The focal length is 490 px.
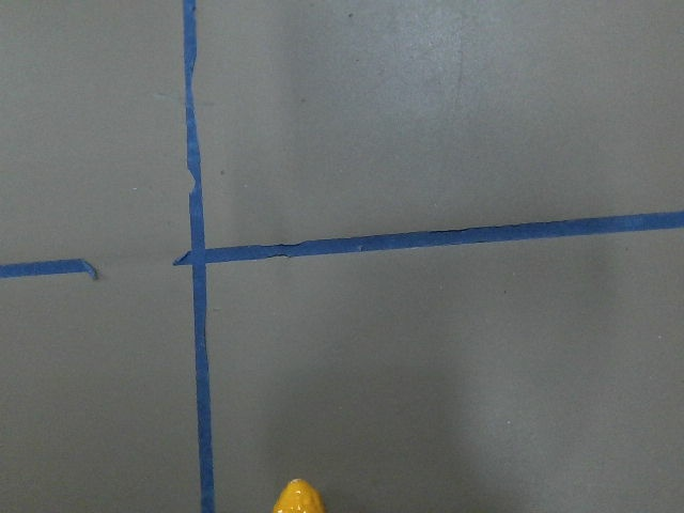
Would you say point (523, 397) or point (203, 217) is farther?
point (203, 217)

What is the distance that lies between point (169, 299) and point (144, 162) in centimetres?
10.0

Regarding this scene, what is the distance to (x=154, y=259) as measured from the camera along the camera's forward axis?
0.35 meters

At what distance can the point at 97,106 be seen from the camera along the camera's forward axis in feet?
1.19

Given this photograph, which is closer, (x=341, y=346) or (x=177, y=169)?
(x=341, y=346)

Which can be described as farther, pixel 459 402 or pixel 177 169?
pixel 177 169

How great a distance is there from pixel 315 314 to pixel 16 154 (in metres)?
0.26

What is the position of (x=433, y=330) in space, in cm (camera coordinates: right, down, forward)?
(5.8, 4.9, 31.9)

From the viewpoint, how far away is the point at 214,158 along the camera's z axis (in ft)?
1.14

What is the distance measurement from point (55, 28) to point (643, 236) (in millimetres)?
438

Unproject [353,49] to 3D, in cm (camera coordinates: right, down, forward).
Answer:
(0.7, -13.9, 33.4)

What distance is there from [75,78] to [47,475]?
293 millimetres

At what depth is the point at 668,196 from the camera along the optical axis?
0.30 metres

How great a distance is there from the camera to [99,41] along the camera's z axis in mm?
365

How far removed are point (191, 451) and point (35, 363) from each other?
5.36 inches

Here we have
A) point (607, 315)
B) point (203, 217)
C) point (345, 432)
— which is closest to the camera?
point (607, 315)

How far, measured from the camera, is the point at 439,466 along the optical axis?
1.034 ft

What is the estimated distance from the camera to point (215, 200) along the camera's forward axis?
34.6 cm

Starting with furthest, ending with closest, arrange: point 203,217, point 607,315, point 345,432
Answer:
point 203,217, point 345,432, point 607,315

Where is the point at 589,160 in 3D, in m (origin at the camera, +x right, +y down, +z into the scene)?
(0.153, -0.059, 0.308)

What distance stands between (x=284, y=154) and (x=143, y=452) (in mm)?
231

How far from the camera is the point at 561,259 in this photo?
308 mm

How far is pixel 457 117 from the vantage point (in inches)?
12.65
